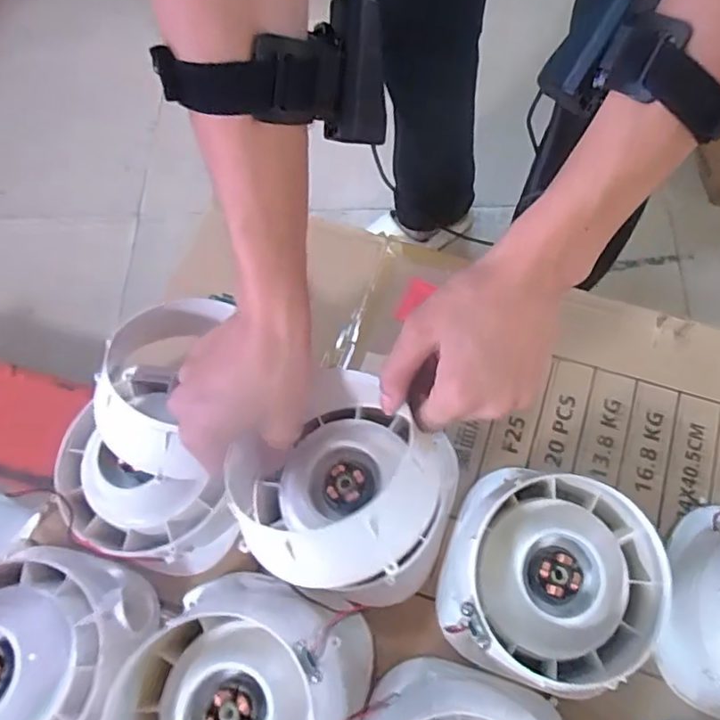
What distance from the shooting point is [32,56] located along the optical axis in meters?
1.407

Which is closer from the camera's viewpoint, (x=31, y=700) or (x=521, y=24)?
(x=31, y=700)

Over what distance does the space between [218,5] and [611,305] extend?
0.396 meters

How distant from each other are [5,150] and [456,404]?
140.6 cm

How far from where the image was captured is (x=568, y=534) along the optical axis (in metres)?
0.356

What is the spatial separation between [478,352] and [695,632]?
23.1 cm

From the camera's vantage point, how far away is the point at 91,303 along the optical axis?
108.2cm

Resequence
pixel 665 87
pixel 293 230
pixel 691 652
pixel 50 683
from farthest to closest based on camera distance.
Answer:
pixel 50 683, pixel 691 652, pixel 293 230, pixel 665 87

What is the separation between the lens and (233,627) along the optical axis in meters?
0.385

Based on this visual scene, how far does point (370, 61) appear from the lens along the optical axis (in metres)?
0.285

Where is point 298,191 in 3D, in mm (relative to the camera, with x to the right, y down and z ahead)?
(-29, -88, 302)

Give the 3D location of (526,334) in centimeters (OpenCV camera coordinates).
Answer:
(9.3, -1.5, 31.1)

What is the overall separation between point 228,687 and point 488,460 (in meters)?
0.225

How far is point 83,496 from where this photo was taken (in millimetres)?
435

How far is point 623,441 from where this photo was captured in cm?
43.6

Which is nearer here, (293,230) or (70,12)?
(293,230)

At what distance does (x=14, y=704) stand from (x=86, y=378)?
25.26 inches

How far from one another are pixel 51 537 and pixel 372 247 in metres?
0.337

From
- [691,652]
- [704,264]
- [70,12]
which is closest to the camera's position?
[691,652]

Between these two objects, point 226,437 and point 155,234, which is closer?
point 226,437

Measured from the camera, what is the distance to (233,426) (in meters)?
0.357

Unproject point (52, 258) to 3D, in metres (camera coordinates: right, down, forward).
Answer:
(-0.591, -0.203, 1.226)

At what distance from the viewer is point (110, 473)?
0.420 m
